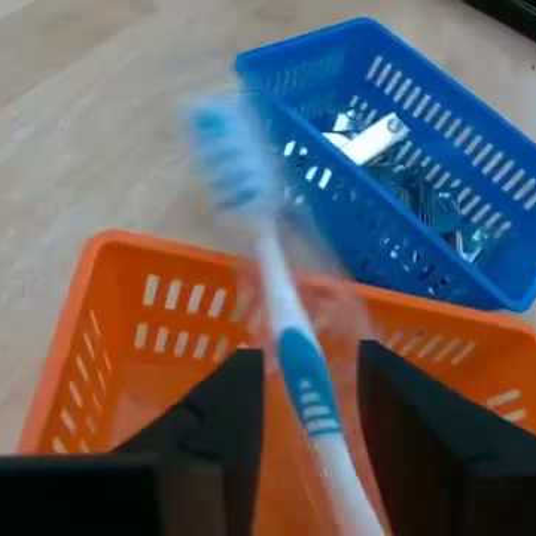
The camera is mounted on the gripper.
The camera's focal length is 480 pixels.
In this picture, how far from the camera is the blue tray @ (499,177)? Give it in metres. Roughly 0.255 m
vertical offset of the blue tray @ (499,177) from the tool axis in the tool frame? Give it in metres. 0.016 m up
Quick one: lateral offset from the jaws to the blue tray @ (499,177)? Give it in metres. 0.114 m to the right
